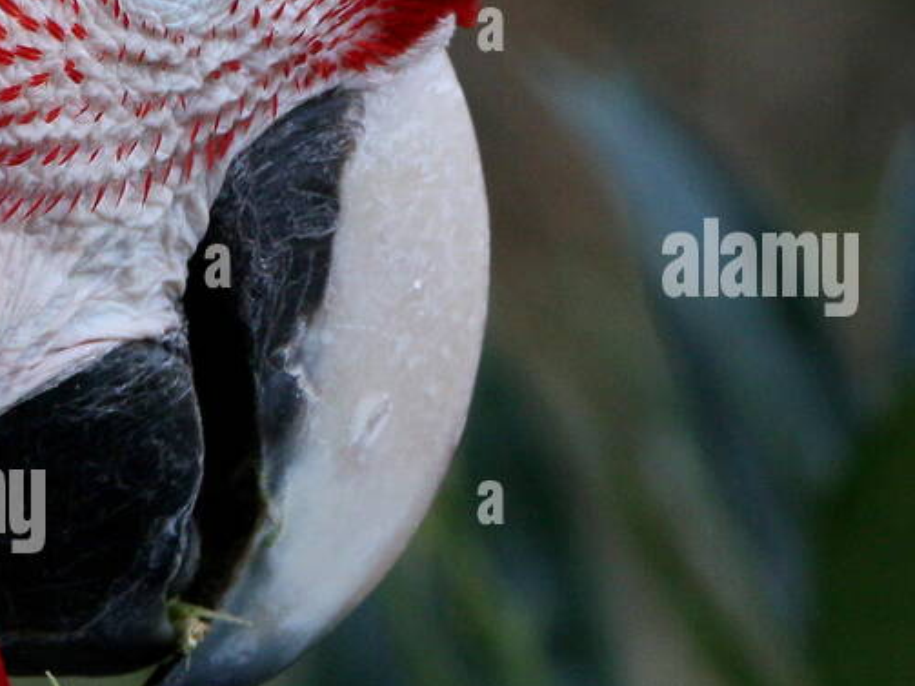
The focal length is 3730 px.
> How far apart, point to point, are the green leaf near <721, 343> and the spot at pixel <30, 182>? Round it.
about 24 cm
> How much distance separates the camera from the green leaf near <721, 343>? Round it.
about 71 cm
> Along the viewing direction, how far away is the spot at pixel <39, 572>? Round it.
about 53 cm
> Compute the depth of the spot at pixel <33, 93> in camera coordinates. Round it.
about 51 cm
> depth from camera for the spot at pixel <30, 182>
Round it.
about 51 cm
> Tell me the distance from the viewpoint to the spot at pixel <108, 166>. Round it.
about 52 cm
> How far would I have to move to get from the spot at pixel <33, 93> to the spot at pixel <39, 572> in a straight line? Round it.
about 7 cm
